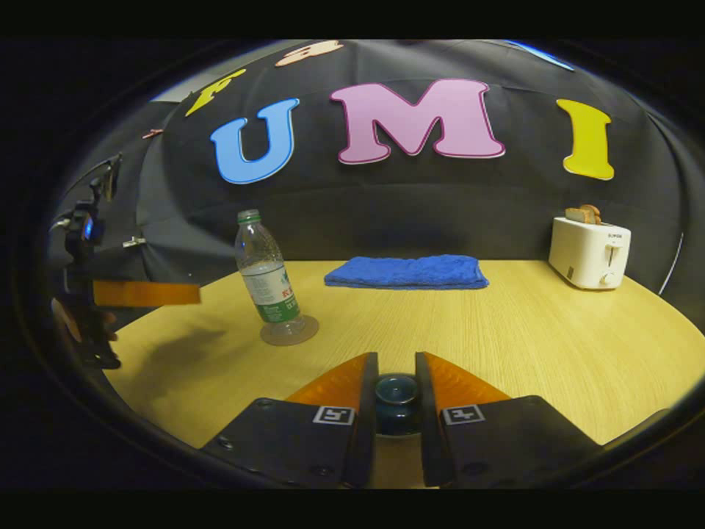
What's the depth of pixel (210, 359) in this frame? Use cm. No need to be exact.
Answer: 31 centimeters
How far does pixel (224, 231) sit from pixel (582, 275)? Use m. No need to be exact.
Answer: 1.09 meters
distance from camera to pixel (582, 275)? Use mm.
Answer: 304 millimeters
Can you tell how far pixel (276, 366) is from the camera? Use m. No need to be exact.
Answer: 0.29 meters
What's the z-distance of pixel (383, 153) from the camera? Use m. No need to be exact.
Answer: 0.52 meters
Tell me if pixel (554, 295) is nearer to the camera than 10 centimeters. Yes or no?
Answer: no
